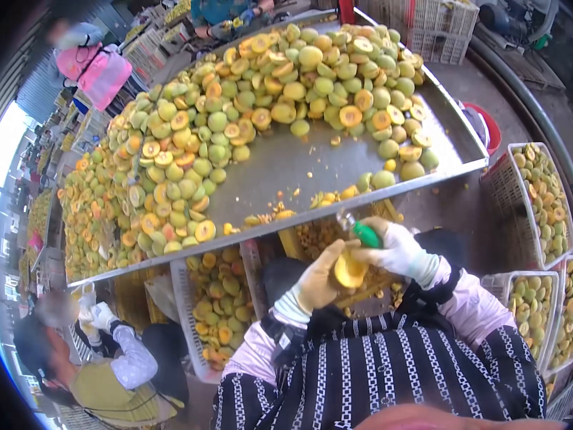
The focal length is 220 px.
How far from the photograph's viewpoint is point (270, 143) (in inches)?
26.09

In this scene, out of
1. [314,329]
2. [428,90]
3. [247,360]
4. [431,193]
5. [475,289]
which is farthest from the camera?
[431,193]

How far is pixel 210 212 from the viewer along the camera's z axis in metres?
0.656

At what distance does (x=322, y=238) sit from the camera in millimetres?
911

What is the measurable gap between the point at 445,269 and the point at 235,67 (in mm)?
734

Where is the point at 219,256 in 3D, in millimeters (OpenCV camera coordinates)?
(-267, 164, 836)

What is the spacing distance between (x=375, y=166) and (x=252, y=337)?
1.589ft

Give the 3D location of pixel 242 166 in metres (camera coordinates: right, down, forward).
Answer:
(-0.143, -0.152, 0.678)

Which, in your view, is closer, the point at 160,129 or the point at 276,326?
the point at 276,326

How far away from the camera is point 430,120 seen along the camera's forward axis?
20.07 inches

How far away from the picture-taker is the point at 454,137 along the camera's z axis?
0.471 m

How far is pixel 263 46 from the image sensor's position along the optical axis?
0.498 metres

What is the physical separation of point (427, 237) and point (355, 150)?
1.890ft

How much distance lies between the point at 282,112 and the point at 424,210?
715 mm

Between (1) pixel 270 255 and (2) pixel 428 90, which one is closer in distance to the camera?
(2) pixel 428 90

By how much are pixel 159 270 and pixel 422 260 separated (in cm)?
110.5

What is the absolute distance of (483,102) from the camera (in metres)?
0.865

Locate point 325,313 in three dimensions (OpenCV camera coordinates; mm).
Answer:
(85, 224, 457)

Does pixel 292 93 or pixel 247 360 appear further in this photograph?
pixel 292 93

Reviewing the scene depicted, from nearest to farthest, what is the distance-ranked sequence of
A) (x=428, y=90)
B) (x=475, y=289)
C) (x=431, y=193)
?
(x=475, y=289)
(x=428, y=90)
(x=431, y=193)

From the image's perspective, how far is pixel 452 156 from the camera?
1.511 ft

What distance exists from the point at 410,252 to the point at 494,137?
2.687 feet

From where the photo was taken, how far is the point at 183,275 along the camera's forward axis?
82.3 centimetres
